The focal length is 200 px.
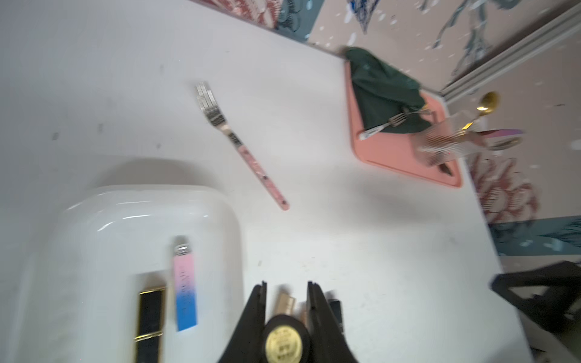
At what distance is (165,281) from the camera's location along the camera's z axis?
229mm

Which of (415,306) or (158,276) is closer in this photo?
(158,276)

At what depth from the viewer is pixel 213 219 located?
0.27 meters

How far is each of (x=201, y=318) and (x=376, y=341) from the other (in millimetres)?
273

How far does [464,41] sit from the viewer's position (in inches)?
22.91

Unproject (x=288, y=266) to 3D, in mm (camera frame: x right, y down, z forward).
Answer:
(2, 121, 296)

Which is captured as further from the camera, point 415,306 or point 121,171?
point 415,306

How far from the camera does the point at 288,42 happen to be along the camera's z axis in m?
0.44

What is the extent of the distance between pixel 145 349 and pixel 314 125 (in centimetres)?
37.1

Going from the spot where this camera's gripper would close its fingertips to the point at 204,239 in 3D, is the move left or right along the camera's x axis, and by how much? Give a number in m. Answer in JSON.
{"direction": "left", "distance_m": 0.104}

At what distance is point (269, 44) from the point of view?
41.0 centimetres

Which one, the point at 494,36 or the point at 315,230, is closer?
the point at 315,230

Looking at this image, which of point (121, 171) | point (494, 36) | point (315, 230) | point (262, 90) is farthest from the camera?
point (494, 36)

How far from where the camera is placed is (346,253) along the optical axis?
1.136 ft

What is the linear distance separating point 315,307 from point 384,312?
1.158 ft

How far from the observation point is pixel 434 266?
0.43 m

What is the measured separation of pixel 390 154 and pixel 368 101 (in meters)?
0.13

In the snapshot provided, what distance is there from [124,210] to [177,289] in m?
0.10

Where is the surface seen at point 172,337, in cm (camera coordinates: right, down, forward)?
(-12.3, 16.1, 21.8)

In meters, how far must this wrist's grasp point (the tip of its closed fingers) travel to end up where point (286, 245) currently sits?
0.21

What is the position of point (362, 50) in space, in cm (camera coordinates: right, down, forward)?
(18.3, -28.8, 49.3)

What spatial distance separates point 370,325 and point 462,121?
0.43m

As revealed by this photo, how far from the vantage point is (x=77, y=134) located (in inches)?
9.27

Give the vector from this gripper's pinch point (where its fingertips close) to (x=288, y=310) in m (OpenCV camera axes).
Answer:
(0.002, 0.110, 0.166)

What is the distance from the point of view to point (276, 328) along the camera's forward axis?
0.232ft

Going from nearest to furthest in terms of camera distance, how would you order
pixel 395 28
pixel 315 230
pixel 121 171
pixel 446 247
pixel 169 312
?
pixel 169 312
pixel 121 171
pixel 315 230
pixel 446 247
pixel 395 28

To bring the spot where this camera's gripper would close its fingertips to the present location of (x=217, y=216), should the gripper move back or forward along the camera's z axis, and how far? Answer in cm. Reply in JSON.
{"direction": "forward", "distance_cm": 17.6}
